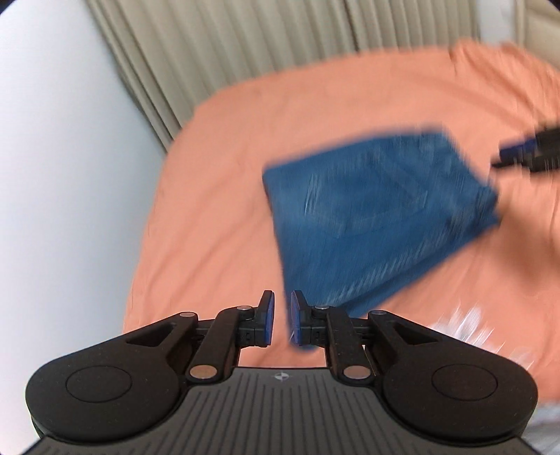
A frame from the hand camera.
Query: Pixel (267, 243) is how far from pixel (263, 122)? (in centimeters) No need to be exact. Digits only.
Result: 33
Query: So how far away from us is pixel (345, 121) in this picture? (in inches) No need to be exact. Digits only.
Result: 19
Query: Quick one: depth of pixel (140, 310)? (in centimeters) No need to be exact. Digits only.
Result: 31
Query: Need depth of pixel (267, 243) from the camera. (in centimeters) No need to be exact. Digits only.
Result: 33
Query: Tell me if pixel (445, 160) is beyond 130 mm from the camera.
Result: yes
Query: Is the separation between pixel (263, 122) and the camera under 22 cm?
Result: no
